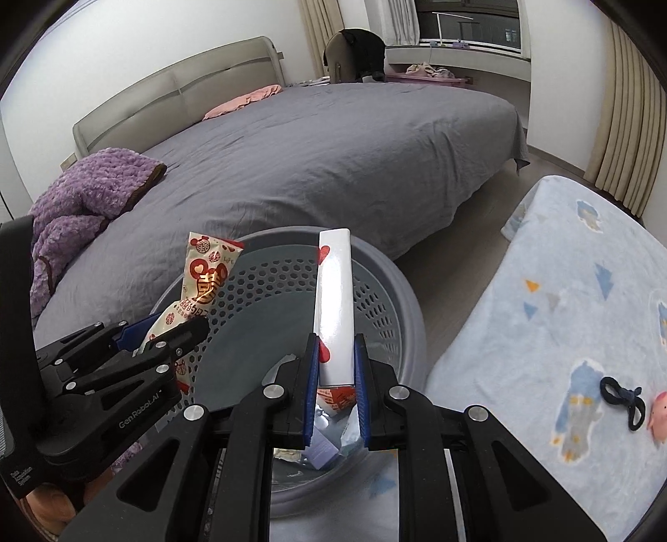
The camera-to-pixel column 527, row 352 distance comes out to 5.9 inches.
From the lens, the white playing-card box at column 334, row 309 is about 5.0 inches away.
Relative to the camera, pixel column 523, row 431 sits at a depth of 4.5 inches.
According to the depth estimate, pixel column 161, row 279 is 11.2 inches from the camera.
